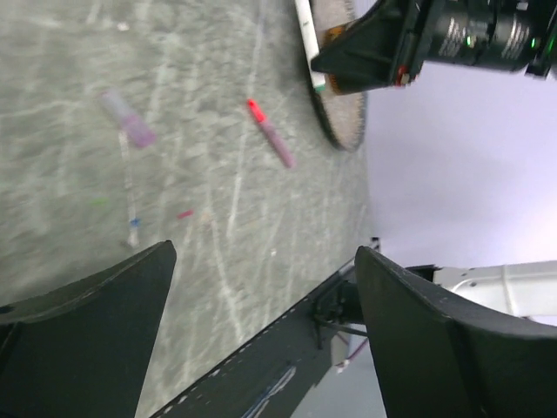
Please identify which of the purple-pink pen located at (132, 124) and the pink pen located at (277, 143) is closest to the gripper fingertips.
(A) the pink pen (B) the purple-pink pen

B

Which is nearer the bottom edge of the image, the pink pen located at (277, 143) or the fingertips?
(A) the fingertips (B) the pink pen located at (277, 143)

A

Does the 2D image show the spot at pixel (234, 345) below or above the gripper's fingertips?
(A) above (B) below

B

